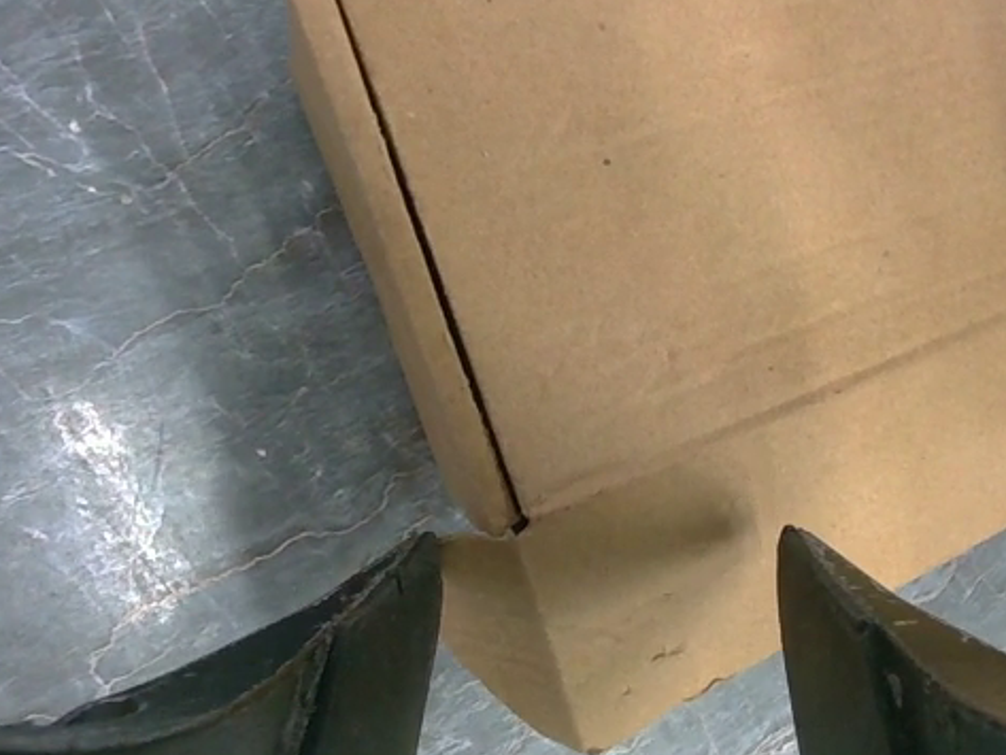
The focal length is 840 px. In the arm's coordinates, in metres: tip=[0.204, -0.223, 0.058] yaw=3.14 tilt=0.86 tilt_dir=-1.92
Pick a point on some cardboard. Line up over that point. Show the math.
Cardboard: pixel (756, 235)
Where the gripper would land: (606, 557)
Error right in the picture ~ 0.027 m
Error up in the picture ~ 0.057 m
Picture right, in the arm's axes = (cos(yaw), sin(yaw)) = (cos(3.14), sin(3.14)) = (-1.000, 0.002)
Picture up, in the arm's axes = (-sin(yaw), cos(yaw)) = (-0.002, -1.000)
Move = error right * picture right + error up * picture up = 0.027 * (-1.000, 0.002) + 0.057 * (-0.002, -1.000) = (-0.027, -0.057) m
Goal = tip + move = (0.204, -0.223) + (-0.027, -0.057) = (0.177, -0.280) m
Distance to move = sqrt((-0.027)**2 + (-0.057)**2) = 0.063 m
Lined up already (within 0.02 m)? 0.063 >= 0.02, so no
